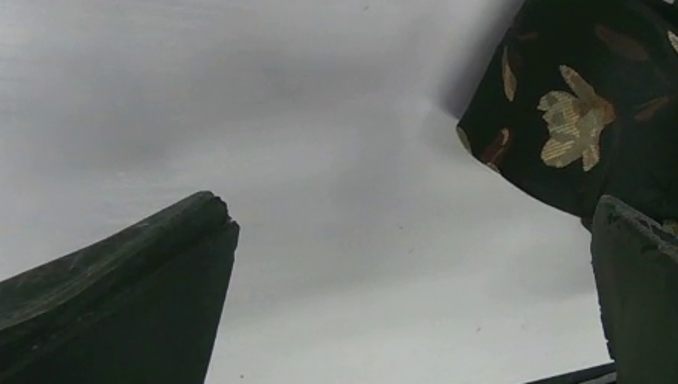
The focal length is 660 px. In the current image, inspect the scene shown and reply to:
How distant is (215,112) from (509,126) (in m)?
0.088

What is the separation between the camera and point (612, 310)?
127 millimetres

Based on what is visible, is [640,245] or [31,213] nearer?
[640,245]

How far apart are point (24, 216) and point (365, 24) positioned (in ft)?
0.357

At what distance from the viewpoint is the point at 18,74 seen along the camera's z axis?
0.174 m

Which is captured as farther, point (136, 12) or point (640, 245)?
point (136, 12)

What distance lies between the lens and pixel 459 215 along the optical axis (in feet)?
0.805

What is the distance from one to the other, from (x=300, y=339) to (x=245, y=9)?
0.121m

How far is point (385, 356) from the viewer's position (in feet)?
0.867

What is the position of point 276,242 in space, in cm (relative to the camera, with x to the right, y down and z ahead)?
(-2.0, 1.6, 22.3)

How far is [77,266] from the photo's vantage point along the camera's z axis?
0.346 ft

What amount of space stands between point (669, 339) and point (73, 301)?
8.4 centimetres

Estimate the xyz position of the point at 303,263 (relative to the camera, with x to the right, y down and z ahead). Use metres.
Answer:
(-0.011, 0.024, 0.231)

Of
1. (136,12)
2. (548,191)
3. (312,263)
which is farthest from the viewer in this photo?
(312,263)

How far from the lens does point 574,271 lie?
0.283 meters

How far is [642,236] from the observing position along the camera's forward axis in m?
0.107

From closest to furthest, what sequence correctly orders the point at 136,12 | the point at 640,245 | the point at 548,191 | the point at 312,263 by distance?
the point at 640,245 → the point at 136,12 → the point at 548,191 → the point at 312,263

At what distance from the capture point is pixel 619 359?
121mm

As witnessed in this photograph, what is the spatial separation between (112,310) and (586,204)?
5.66 inches

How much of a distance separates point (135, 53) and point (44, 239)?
0.059 metres

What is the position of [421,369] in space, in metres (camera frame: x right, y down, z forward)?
(0.035, 0.073, 0.276)

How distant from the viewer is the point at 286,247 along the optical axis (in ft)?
0.739
